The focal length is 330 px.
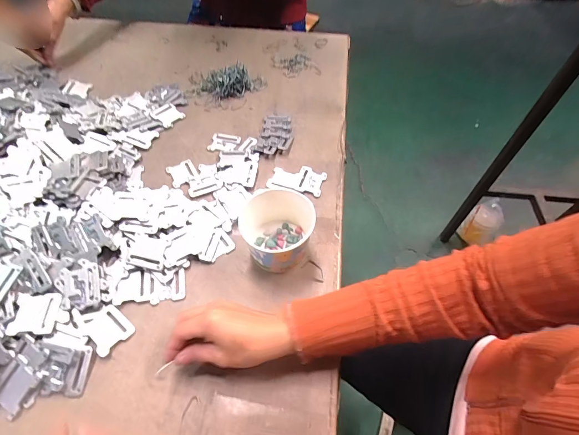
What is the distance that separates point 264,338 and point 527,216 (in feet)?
4.738

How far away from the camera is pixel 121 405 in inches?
13.74

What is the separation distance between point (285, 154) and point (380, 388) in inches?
15.90

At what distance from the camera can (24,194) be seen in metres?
0.454

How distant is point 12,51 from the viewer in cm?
74.5

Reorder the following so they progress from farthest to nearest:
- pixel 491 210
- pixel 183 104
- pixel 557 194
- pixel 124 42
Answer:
pixel 491 210, pixel 557 194, pixel 124 42, pixel 183 104

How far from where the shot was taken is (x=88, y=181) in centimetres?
46.5

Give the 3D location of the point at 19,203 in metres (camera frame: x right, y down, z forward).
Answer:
(-0.370, -0.019, 0.447)

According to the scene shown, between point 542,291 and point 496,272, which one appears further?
point 496,272

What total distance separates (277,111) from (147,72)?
0.311 meters

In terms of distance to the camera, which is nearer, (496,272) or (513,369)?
(496,272)

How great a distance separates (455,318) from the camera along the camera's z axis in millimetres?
320

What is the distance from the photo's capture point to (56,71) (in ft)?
2.315

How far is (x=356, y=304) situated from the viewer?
0.327m

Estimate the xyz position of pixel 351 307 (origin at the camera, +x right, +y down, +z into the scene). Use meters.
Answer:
(0.062, 0.090, 0.327)

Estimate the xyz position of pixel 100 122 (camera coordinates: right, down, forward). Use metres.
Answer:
(-0.338, -0.170, 0.585)

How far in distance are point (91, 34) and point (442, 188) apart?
5.089 ft

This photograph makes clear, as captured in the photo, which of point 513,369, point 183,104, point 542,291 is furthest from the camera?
point 183,104

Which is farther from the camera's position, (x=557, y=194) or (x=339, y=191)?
(x=557, y=194)

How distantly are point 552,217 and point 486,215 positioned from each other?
208 millimetres

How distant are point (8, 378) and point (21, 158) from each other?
0.982 ft

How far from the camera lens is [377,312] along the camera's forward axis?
321mm

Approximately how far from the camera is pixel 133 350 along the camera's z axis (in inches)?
15.04
